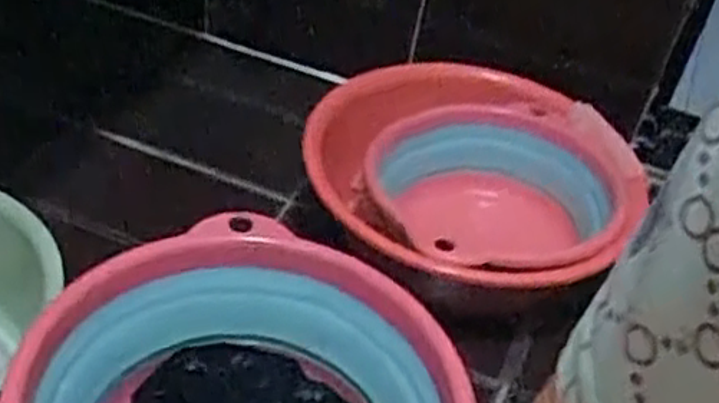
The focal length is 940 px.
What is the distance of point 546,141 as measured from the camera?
3.662ft

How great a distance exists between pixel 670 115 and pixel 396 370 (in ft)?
1.979

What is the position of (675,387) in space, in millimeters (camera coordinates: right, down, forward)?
(92, 55, 280)

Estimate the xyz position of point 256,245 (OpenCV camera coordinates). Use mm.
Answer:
(-95, 41, 861)

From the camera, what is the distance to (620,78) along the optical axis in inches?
48.34

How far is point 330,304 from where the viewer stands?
34.37 inches

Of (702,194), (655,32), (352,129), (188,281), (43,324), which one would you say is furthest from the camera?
(655,32)

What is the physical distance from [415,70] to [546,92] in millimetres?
156

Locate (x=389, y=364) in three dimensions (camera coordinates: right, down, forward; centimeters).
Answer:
(2.7, 14.9, 86.0)

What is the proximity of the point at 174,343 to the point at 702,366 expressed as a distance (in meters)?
0.639

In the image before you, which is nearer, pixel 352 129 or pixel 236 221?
pixel 236 221

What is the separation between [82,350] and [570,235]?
58.0 cm

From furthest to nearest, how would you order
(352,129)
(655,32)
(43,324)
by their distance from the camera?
(655,32) > (352,129) > (43,324)

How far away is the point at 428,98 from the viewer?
3.606ft

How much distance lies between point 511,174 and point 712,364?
0.850 meters

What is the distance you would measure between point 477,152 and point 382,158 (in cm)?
11.7

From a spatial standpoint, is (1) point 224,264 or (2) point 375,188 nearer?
(1) point 224,264

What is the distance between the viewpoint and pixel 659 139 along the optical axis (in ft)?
4.134

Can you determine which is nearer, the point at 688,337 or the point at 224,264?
the point at 688,337

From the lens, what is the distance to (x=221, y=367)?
858 mm

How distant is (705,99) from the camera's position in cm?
126.5

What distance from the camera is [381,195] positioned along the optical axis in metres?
1.073

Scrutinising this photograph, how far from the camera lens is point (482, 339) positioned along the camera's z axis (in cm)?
96.5
